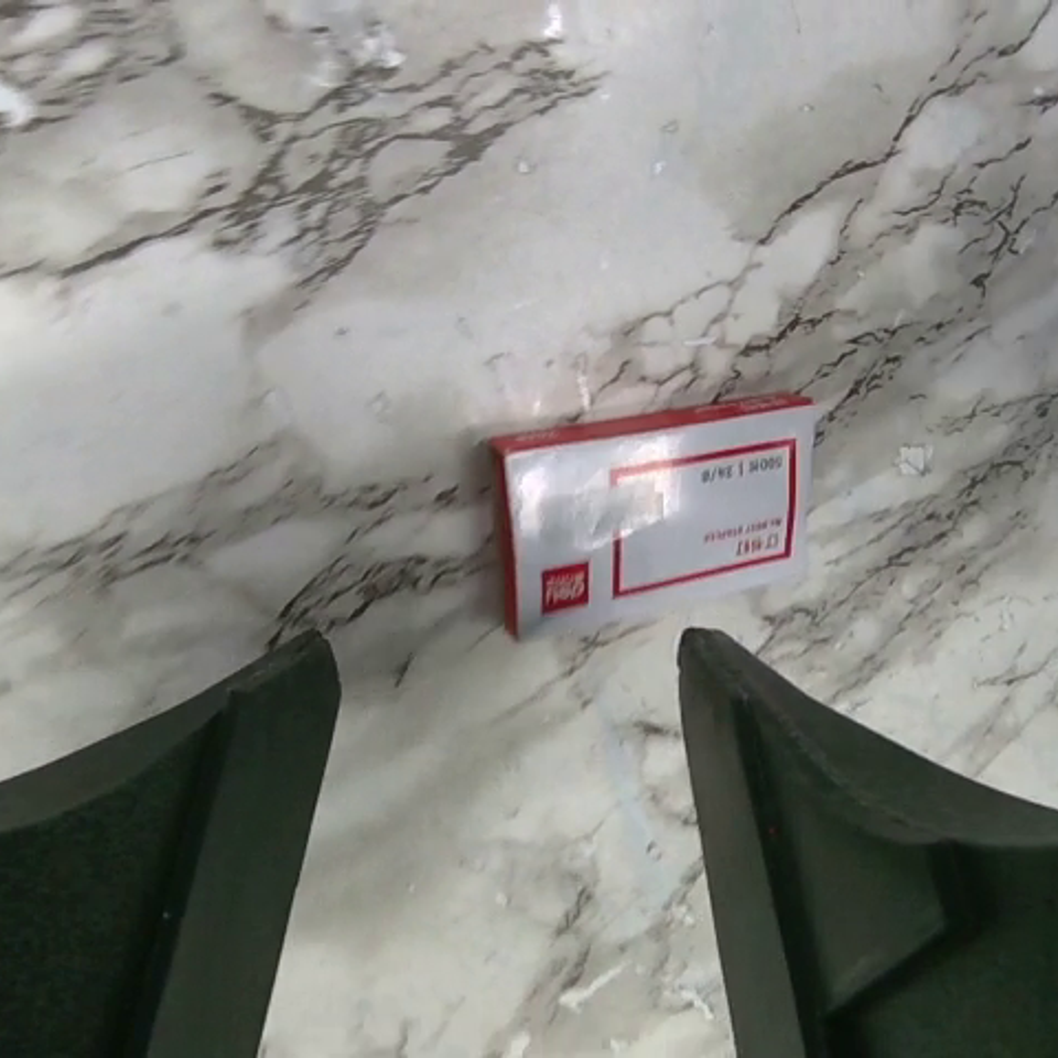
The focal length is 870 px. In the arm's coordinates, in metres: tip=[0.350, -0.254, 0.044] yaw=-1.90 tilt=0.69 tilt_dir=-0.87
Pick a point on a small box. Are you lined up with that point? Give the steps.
Small box: pixel (631, 516)
Where the gripper would land if lowered vertically: (462, 600)
Error right in the picture ≈ 0.030 m
Error up in the picture ≈ 0.017 m
Picture right, in the arm's axes = (cos(yaw), sin(yaw)) = (cos(-1.90), sin(-1.90)) = (-0.323, -0.946)
Picture up, in the arm's axes = (-sin(yaw), cos(yaw)) = (0.946, -0.323)
Move = error right × picture right + error up × picture up = 0.030 × (-0.323, -0.946) + 0.017 × (0.946, -0.323) = (0.006, -0.034) m
Goal = tip + move = (0.350, -0.254) + (0.006, -0.034) = (0.356, -0.288) m
Distance to move = √(0.006² + (-0.034)²) = 0.035 m
Lined up (within 0.02 m)? 0.035 ≥ 0.02, so no
